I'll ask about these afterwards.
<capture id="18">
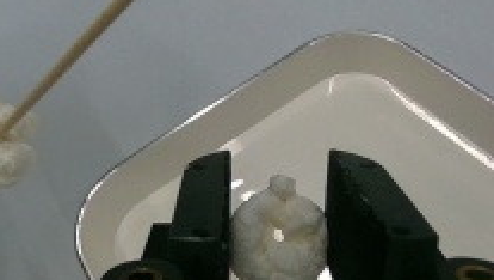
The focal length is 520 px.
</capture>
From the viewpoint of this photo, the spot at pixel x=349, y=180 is 3.5in away.
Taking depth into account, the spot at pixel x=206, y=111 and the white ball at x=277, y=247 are 5.2in apart.
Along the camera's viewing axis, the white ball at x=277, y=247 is 3.3in out.
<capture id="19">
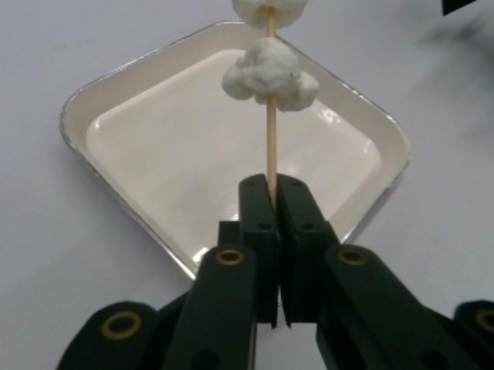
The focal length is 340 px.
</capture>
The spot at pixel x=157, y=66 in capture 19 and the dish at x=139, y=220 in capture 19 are 4.2in apart.
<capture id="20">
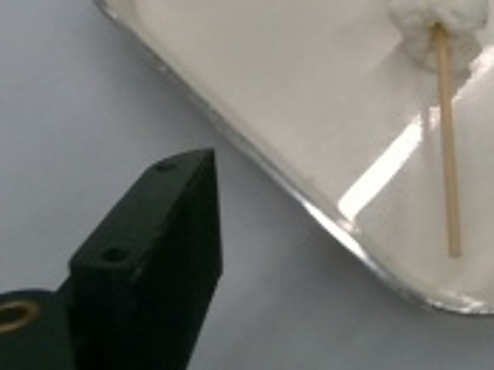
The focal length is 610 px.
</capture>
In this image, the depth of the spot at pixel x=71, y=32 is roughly 6.9in.
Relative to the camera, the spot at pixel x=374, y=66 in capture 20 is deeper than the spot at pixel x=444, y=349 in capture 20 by 1.0in.
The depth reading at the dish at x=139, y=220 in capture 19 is 5.6in.
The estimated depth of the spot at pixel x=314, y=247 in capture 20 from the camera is 5.8in.
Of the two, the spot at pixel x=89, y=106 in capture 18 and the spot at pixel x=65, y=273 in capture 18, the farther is the spot at pixel x=89, y=106 in capture 18.
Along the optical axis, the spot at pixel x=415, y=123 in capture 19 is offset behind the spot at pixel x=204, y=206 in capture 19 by 2.6in.
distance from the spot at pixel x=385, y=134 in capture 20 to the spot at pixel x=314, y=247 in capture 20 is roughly 1.4in
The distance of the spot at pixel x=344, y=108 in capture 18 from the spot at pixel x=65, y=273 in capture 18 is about 5.1in.
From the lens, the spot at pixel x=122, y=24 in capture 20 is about 6.0in away.
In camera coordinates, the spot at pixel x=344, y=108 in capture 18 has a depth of 8.5in.
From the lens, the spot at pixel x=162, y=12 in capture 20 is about 6.8in away.
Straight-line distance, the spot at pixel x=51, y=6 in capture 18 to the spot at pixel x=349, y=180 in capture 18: 11.1in.
